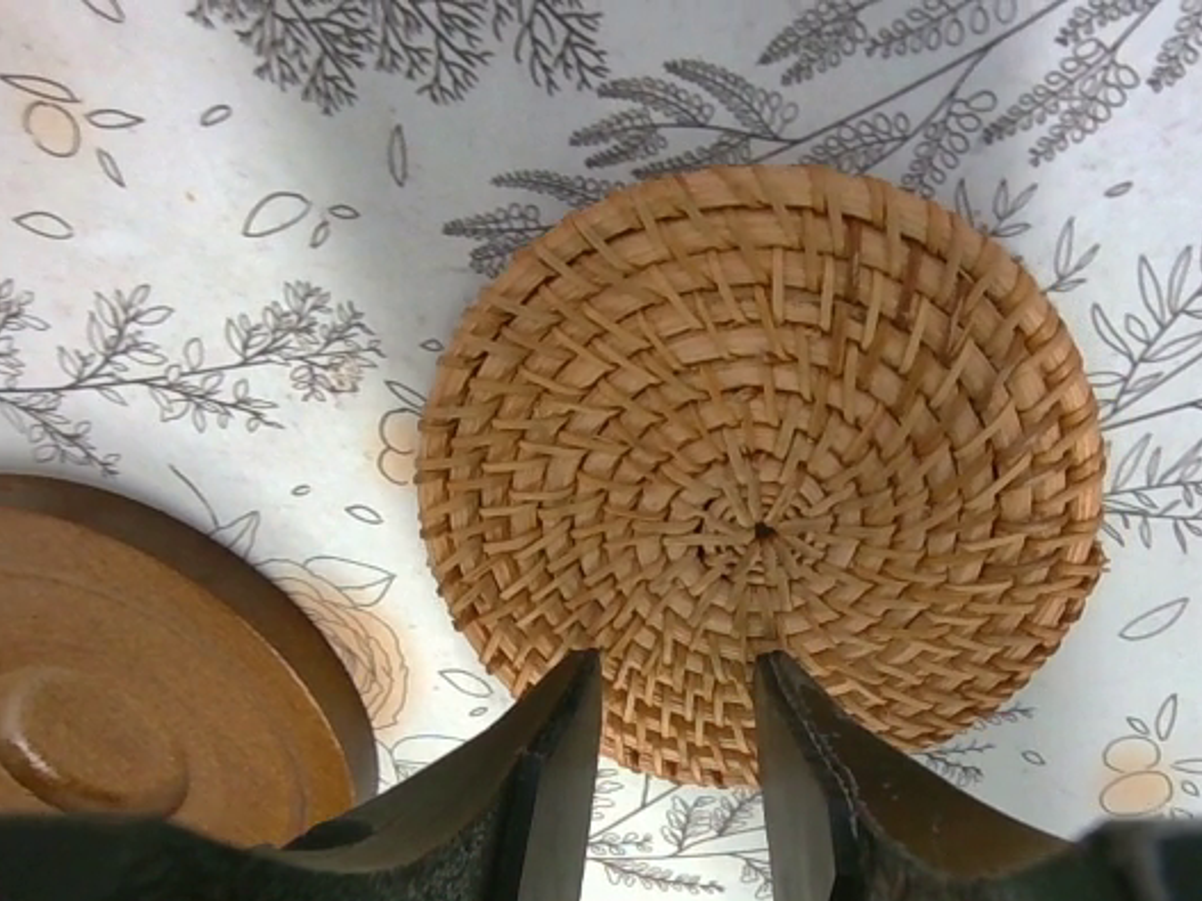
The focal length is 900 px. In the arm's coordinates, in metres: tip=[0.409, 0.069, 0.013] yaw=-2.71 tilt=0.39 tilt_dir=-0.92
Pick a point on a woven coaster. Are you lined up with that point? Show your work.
Woven coaster: pixel (760, 409)
Going straight down, the gripper lands at: (678, 660)
Offset right in the picture ≈ 0.012 m
Offset up in the picture ≈ 0.045 m
Picture right, in the arm's axes = (cos(yaw), sin(yaw)) = (cos(-2.71), sin(-2.71)) = (-0.908, -0.418)
Picture up, in the arm's axes = (-sin(yaw), cos(yaw)) = (0.418, -0.908)
Move = offset right * picture right + offset up * picture up = 0.012 * (-0.908, -0.418) + 0.045 * (0.418, -0.908) = (0.008, -0.046) m
Target = tip + move = (0.409, 0.069) + (0.008, -0.046) = (0.417, 0.023) m
Length of the move = sqrt(0.008^2 + (-0.046)^2) = 0.047 m
Lined up (within 0.02 m)? 0.047 >= 0.02, so no
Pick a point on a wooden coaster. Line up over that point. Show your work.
Wooden coaster: pixel (133, 674)
Going straight down, the gripper lands at: (678, 660)
Offset right in the picture ≈ -0.100 m
Offset up in the picture ≈ -0.006 m
Picture right, in the arm's axes = (cos(yaw), sin(yaw)) = (cos(-2.71), sin(-2.71)) = (-0.908, -0.418)
Picture up, in the arm's axes = (-sin(yaw), cos(yaw)) = (0.418, -0.908)
Move = offset right * picture right + offset up * picture up = -0.100 * (-0.908, -0.418) + (-0.006) * (0.418, -0.908) = (0.088, 0.047) m
Target = tip + move = (0.409, 0.069) + (0.088, 0.047) = (0.497, 0.116) m
Length of the move = sqrt(0.088^2 + 0.047^2) = 0.100 m
Lined up to begin with (within 0.02 m)? 0.100 >= 0.02, so no
